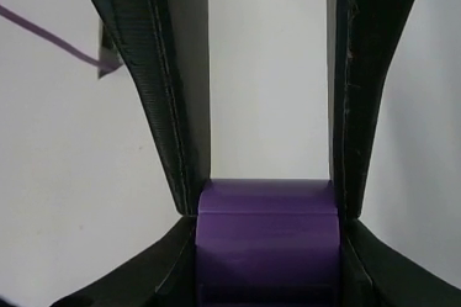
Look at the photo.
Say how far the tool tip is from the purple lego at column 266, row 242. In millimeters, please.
The straight-line distance between the gripper tips and the purple lego at column 266, row 242 is 41 mm.
